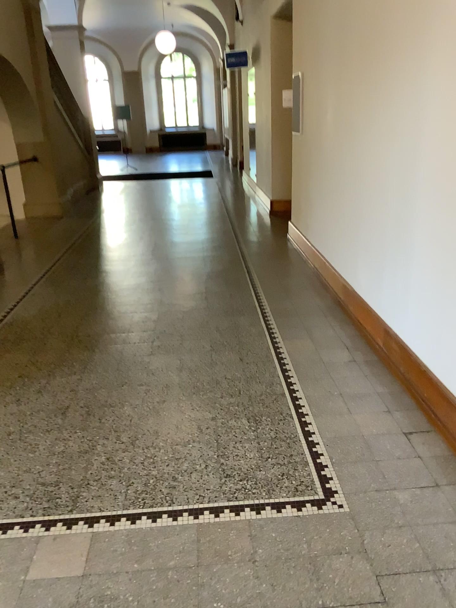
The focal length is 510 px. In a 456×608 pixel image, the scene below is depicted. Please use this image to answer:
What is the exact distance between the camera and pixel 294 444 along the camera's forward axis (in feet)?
7.89

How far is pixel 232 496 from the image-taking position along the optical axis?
6.88 feet

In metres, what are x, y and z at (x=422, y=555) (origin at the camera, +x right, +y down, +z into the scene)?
(0.69, 0.91, 1.78)

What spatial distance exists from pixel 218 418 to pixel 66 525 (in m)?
0.93

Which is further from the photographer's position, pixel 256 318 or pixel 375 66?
pixel 256 318

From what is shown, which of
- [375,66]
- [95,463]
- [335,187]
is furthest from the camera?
[335,187]

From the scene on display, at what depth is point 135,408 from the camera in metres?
2.78

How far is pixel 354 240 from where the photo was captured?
147 inches

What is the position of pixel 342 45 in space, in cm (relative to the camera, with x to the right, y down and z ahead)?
(84, -185, 370)

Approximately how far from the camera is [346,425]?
2.53 meters

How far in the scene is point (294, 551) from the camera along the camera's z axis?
1.81 meters

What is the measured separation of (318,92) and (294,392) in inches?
115

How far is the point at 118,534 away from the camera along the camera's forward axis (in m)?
1.93

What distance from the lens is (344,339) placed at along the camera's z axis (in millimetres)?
3473

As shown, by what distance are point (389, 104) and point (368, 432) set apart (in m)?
1.83

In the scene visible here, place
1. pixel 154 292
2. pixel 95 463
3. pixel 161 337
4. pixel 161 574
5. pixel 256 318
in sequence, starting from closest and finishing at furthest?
pixel 161 574
pixel 95 463
pixel 161 337
pixel 256 318
pixel 154 292

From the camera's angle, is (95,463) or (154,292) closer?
(95,463)

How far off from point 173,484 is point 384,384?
1371 millimetres

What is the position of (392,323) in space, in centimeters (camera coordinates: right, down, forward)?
(101, 16, 311)

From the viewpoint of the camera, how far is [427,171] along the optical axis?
2.48 metres

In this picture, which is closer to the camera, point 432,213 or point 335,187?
point 432,213

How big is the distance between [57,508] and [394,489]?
1.39m

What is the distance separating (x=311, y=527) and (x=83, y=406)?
1.46 m
